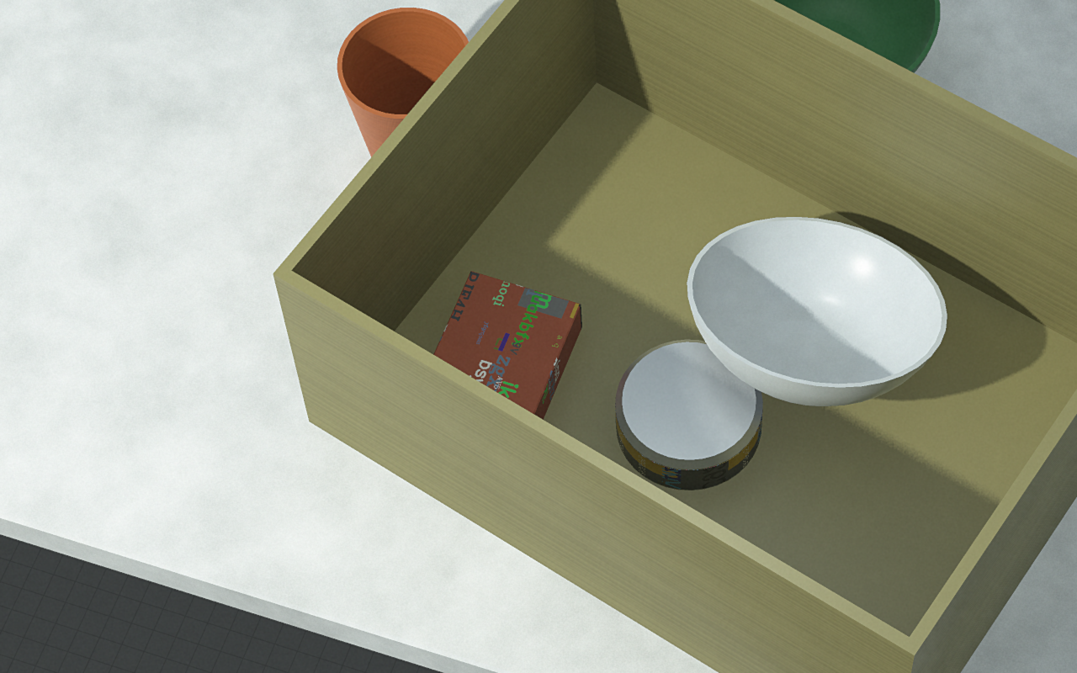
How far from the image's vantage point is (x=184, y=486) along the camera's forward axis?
5.301 feet

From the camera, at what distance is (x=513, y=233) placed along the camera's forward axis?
168.9 centimetres

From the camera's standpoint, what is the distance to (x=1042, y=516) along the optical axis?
4.943ft

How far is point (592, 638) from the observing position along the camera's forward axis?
5.109ft

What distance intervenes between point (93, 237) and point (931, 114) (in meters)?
0.52

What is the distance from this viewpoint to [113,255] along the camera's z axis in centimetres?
169.7

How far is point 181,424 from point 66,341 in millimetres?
94

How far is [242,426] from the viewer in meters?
1.63

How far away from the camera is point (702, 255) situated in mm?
1600

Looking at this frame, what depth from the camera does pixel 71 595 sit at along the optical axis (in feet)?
7.79

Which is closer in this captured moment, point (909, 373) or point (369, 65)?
point (909, 373)

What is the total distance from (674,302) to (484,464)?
204 mm

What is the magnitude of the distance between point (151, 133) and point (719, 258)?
380 mm

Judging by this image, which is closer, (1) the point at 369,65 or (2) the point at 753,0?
(2) the point at 753,0

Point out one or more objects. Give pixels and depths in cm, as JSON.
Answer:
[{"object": "bowl", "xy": [815, 310], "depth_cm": 163.7}]

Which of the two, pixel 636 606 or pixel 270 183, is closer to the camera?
pixel 636 606

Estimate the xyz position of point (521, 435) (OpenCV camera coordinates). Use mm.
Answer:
(-9, 52, 1450)

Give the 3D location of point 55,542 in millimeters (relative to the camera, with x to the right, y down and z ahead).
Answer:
(-282, 120, 1616)
